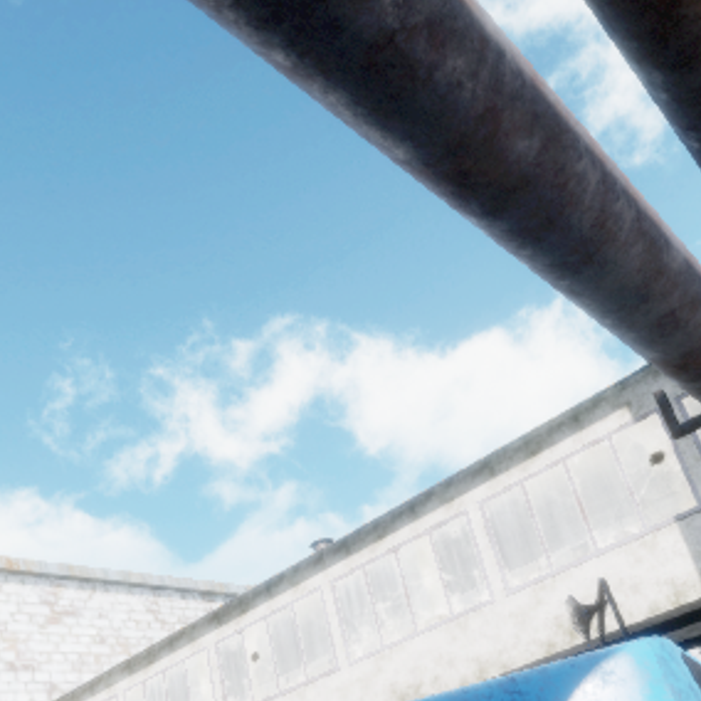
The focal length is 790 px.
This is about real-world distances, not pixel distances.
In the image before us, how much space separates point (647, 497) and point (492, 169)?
11883mm

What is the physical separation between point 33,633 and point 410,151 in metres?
19.4

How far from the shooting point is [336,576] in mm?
13138

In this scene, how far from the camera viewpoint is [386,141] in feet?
9.89

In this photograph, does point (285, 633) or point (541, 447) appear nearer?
point (541, 447)

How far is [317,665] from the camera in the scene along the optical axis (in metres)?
32.9

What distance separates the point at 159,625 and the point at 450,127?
70.4 ft

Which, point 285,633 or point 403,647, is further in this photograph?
point 285,633

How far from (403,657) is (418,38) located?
10.7 metres

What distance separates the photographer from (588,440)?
10.9m

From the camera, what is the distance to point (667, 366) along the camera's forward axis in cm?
485

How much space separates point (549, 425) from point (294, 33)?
9563mm

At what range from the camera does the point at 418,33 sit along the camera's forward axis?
2692 millimetres

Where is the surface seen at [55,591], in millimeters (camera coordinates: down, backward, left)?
(6380, -20001, 7725)

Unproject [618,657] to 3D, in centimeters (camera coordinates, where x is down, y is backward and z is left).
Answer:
(153, -367, -133)

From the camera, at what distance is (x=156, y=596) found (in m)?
22.2

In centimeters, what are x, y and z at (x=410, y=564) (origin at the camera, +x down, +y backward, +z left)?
(446, -1570, -125)

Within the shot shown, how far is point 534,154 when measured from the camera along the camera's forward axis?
320 cm

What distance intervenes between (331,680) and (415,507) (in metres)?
3.27

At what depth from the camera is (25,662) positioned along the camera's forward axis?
18271mm
